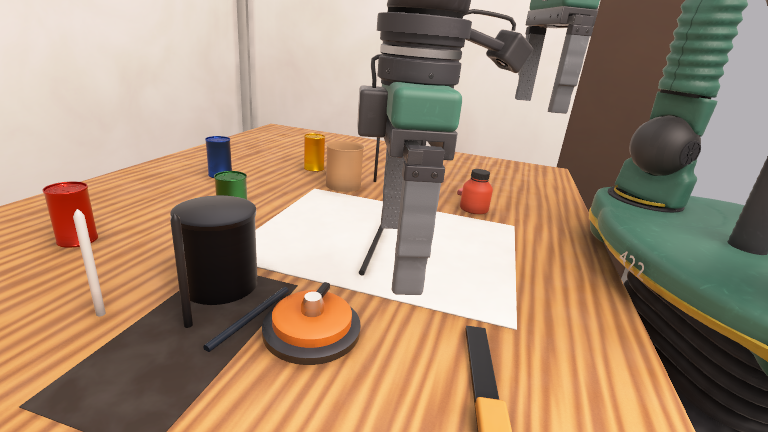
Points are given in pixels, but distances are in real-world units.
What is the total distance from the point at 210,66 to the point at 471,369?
1946mm

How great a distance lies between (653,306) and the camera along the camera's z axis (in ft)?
2.30

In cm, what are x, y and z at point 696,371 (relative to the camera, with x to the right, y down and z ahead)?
(47.3, 23.5, 62.1)

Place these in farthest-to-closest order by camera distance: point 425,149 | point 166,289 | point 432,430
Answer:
point 166,289 > point 432,430 > point 425,149

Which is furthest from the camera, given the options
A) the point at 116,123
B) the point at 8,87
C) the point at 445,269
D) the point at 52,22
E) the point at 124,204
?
the point at 116,123

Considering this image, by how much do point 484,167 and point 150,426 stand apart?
110.5 cm

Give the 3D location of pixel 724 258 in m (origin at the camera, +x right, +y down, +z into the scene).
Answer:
(0.485, 0.061, 0.585)

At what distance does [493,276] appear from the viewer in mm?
666

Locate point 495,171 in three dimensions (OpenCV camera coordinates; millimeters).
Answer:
(340, -136, 1250)

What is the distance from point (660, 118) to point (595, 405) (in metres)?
0.56

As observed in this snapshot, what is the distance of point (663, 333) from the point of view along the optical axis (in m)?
0.68

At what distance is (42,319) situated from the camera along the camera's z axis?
487 mm

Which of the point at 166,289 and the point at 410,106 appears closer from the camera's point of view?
the point at 410,106

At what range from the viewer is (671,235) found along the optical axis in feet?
2.12

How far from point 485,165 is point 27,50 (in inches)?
55.09

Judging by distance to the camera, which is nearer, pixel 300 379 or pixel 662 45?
pixel 300 379

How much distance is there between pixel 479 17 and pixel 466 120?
0.44m

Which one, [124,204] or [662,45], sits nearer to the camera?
[124,204]

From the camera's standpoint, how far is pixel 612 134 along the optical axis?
1.94 m

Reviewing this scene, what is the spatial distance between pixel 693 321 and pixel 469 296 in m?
0.35

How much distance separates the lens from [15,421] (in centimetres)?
36.5

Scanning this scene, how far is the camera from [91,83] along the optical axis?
4.573ft

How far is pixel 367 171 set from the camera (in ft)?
3.73
